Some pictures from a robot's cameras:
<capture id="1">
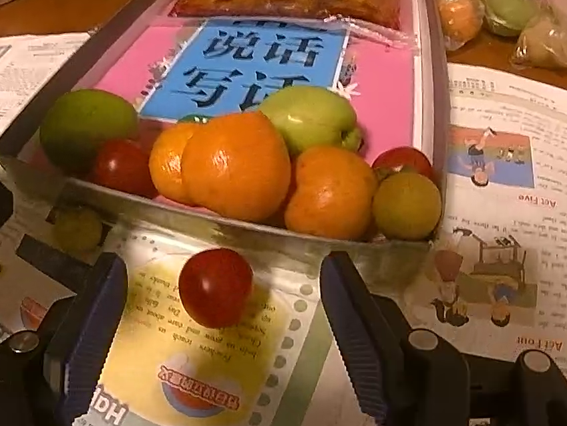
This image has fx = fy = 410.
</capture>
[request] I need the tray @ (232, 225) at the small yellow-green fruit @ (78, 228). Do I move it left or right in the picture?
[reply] left
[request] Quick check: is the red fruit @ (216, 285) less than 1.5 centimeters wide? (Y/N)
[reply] N
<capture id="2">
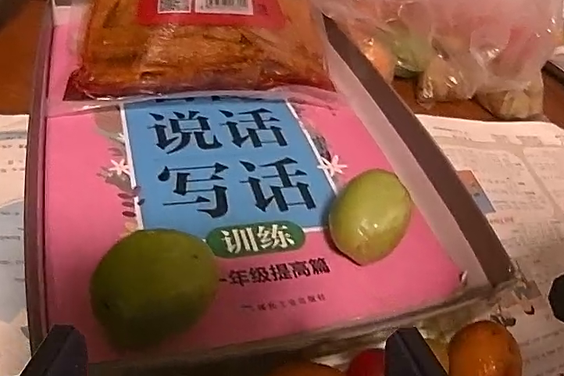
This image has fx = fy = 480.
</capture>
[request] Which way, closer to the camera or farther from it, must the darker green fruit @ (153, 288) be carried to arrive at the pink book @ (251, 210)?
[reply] farther
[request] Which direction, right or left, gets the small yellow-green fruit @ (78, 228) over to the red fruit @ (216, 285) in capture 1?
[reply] right
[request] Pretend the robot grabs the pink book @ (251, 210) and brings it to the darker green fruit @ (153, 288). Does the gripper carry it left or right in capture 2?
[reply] left
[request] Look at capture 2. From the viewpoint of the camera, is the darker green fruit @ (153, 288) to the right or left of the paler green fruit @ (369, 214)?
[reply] left
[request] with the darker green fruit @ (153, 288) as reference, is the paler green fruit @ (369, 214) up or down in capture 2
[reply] up
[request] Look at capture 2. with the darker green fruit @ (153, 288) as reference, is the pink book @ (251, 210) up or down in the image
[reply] up
